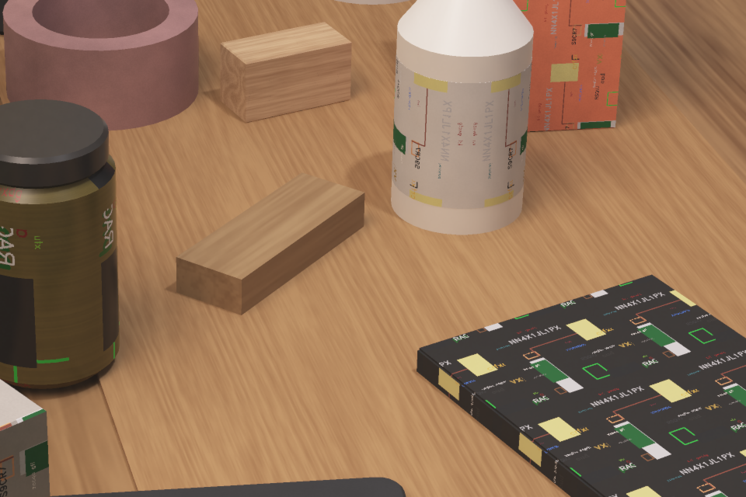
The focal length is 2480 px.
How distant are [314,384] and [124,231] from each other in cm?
17.3

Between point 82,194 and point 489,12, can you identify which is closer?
point 82,194

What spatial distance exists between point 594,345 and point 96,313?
22.9 centimetres

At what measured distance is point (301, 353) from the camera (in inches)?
45.44

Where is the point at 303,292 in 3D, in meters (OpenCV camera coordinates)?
(-0.034, 0.021, 1.204)

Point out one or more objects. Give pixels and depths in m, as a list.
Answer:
- jar (57,245): 1.080 m

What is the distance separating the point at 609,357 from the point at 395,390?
10.0cm

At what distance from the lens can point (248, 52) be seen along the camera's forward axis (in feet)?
4.465

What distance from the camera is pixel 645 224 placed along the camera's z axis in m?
1.277

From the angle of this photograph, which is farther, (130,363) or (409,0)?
(409,0)

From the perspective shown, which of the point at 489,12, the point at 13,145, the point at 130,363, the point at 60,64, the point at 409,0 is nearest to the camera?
the point at 13,145

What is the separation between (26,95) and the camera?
4.462ft

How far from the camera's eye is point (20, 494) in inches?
29.72

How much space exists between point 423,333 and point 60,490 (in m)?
0.207

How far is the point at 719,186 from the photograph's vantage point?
1316 mm

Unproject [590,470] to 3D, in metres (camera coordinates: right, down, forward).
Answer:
(0.093, 0.094, 1.054)

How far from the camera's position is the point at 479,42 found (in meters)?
1.214

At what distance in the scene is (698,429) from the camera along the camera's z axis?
108.4cm
